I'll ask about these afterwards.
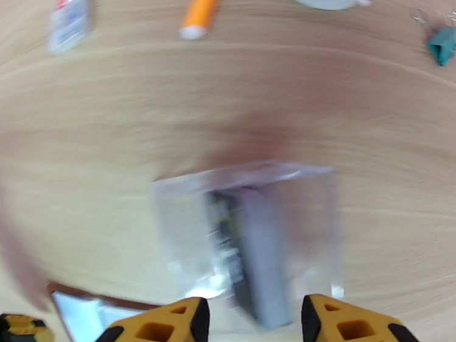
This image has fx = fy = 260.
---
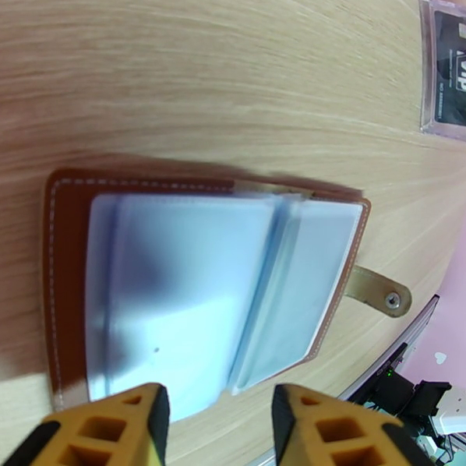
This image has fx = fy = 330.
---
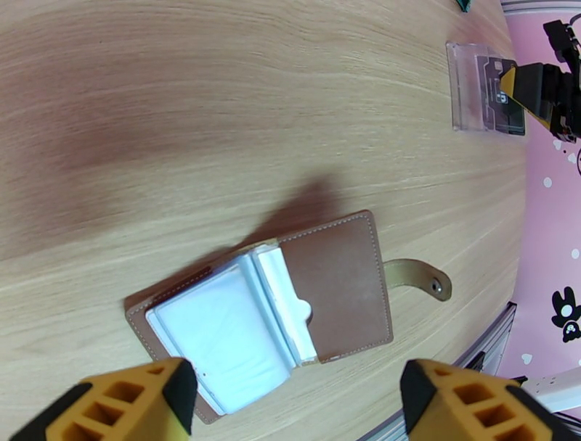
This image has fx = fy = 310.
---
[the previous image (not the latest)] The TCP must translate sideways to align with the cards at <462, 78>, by 18.1 cm to the right.
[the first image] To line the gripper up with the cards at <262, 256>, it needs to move 0.3 cm to the right.
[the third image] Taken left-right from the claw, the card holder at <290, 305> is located 0.4 cm to the left.
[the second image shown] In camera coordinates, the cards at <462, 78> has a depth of 16.2 cm.
